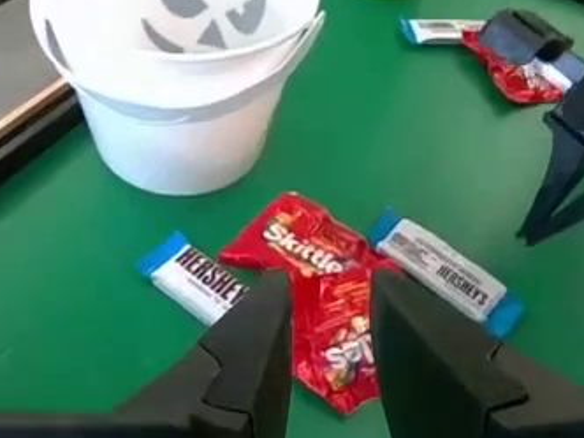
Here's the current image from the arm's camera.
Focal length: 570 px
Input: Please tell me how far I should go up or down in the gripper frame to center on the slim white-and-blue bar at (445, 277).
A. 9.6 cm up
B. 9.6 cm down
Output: B.
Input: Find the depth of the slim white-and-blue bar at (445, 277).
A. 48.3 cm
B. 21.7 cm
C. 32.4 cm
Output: C.
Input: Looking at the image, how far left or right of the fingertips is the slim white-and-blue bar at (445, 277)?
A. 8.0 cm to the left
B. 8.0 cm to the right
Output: B.
